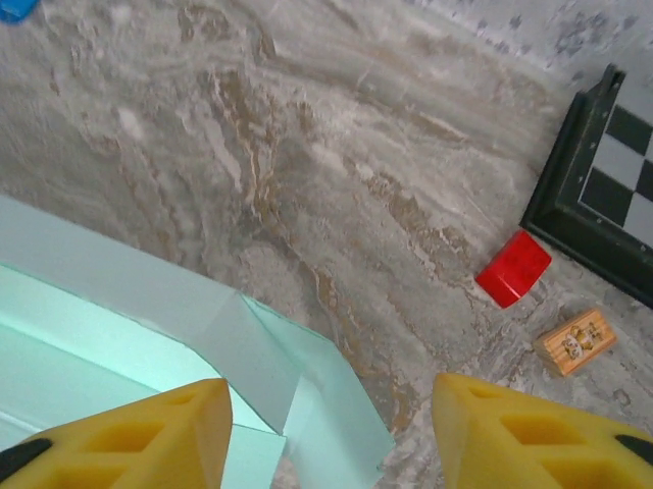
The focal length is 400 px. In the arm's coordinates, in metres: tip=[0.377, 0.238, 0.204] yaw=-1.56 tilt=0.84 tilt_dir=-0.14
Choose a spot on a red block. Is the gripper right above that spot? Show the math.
Red block: at (520, 264)
Going straight down, the gripper lands at: (284, 404)
Error right in the image ≈ 0.177 m
Error up in the image ≈ 0.098 m
Image right, in the arm's axes = (cos(yaw), sin(yaw)) = (cos(-1.56), sin(-1.56)) = (0.011, -1.000)
Image up, in the arm's axes = (-sin(yaw), cos(yaw)) = (1.000, 0.011)
Move = error right × image right + error up × image up = 0.177 × (0.011, -1.000) + 0.098 × (1.000, 0.011) = (0.100, -0.176) m
Goal = tip + move = (0.377, 0.238) + (0.100, -0.176) = (0.477, 0.062) m
Distance to move = √(0.100² + (-0.176)²) = 0.202 m
Lined up (within 0.02 m)? 0.202 ≥ 0.02, so no
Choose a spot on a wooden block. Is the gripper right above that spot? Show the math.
Wooden block: at (565, 348)
Going straight down, the gripper lands at: (284, 404)
Error right in the image ≈ 0.206 m
Error up in the image ≈ 0.035 m
Image right, in the arm's axes = (cos(yaw), sin(yaw)) = (cos(-1.56), sin(-1.56)) = (0.011, -1.000)
Image up, in the arm's axes = (-sin(yaw), cos(yaw)) = (1.000, 0.011)
Move = error right × image right + error up × image up = 0.206 × (0.011, -1.000) + 0.035 × (1.000, 0.011) = (0.037, -0.206) m
Goal = tip + move = (0.377, 0.238) + (0.037, -0.206) = (0.414, 0.032) m
Distance to move = √(0.037² + (-0.206)²) = 0.209 m
Lined up (within 0.02 m)? 0.209 ≥ 0.02, so no
